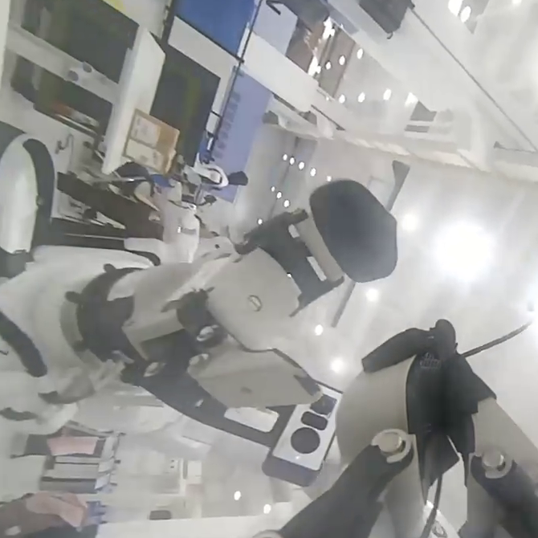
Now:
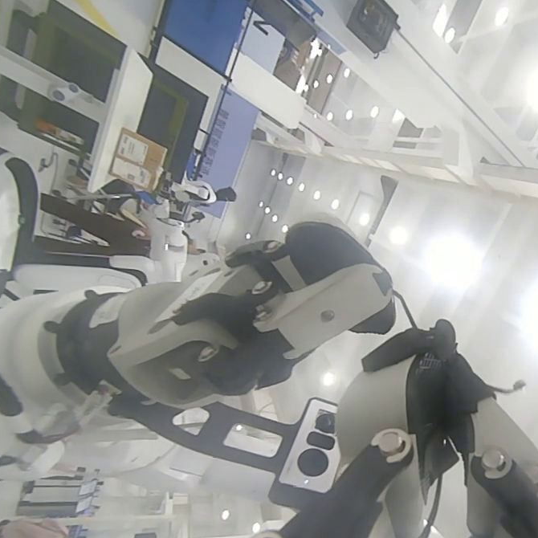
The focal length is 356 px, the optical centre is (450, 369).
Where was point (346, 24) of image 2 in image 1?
[359, 3]
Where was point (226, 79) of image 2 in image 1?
[238, 60]
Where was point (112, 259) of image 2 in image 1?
[126, 242]
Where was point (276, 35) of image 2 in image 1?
[289, 15]
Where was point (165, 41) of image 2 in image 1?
[177, 20]
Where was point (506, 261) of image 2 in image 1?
[517, 249]
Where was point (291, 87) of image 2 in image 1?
[304, 69]
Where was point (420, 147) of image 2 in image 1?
[432, 131]
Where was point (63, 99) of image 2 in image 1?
[77, 80]
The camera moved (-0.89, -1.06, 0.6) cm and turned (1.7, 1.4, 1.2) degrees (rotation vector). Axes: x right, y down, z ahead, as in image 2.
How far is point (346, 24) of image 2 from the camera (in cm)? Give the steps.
Same point in image 1: (359, 3)
Lens distortion: small
Without the rotation = (359, 3) rotated by (-1.7, -1.4, -1.2) degrees = (345, 24)
Disparity in x = 345 − 346 = -1 px, too small to triangulate
Depth ≈ 419.1 cm
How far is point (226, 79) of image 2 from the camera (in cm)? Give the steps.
Same point in image 1: (238, 60)
Lens distortion: small
Without the rotation = (238, 60) rotated by (-1.7, -1.4, -1.2) degrees = (225, 78)
Disparity in x = 225 − 226 = -1 px, too small to triangulate
Depth ≈ 466.2 cm
